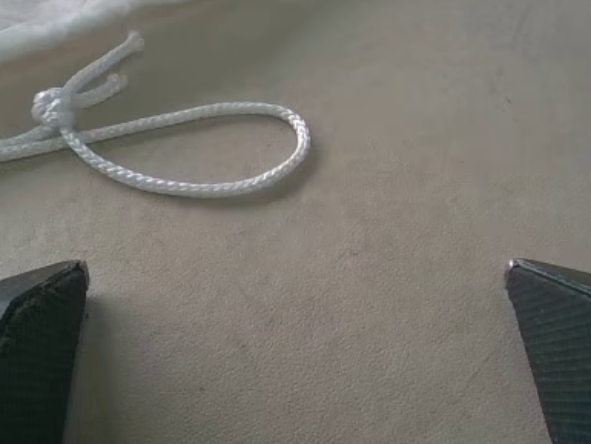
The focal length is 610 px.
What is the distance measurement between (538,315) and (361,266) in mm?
33

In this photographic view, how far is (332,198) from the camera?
4.89 inches

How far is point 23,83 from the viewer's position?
0.134m

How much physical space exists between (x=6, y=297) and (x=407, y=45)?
0.133 meters

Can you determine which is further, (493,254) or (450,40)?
(450,40)

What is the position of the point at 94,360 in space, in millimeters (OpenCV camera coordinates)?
(-33, 23, 95)

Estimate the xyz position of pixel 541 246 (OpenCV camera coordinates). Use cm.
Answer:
(4.8, 0.5, 12.2)

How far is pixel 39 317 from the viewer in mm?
76

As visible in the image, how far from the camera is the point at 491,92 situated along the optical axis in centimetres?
15.8

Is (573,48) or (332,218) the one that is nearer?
(332,218)

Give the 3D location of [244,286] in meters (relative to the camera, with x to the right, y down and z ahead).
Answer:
(-0.009, 0.012, 0.108)

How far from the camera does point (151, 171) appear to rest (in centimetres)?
12.3

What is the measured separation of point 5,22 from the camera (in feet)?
0.420

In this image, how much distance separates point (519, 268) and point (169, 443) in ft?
0.195

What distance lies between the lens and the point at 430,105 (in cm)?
15.1

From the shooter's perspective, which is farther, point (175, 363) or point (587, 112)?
point (587, 112)

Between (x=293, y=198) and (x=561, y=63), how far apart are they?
95 millimetres

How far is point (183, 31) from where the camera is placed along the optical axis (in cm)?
15.9

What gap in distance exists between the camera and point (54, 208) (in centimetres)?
11.4

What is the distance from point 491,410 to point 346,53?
0.103m

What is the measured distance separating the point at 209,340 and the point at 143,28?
0.093 metres
